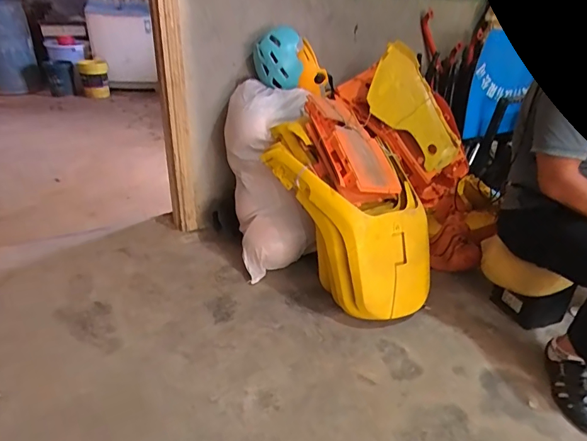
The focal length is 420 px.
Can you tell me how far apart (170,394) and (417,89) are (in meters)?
1.492

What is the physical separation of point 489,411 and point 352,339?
42.2 centimetres

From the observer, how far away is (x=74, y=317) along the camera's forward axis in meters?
1.437

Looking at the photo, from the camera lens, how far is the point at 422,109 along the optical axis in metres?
1.812

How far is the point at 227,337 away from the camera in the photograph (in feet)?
4.432

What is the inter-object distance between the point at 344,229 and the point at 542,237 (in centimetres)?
58.2

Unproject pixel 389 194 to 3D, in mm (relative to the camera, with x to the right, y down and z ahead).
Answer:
(338, -90, 1497)

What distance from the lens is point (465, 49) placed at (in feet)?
7.562

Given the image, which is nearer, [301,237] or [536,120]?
[536,120]

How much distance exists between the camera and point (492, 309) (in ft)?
5.011

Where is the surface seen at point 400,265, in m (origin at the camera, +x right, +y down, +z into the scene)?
(0.354, 0.149, 1.407)

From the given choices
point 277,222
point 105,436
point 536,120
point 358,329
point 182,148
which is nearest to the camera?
point 105,436

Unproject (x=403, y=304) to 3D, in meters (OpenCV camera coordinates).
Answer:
(0.365, 0.280, 1.412)

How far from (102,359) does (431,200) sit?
1408 millimetres

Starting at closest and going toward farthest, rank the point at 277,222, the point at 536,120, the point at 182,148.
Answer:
the point at 536,120 → the point at 277,222 → the point at 182,148

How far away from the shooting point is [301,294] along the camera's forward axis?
1.591m

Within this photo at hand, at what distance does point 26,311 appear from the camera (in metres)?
1.554

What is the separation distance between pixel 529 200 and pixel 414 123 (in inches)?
27.71

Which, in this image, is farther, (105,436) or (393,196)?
(393,196)

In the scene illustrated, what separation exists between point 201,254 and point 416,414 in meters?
1.112

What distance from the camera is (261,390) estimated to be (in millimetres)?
1178

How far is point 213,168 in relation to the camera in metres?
2.249
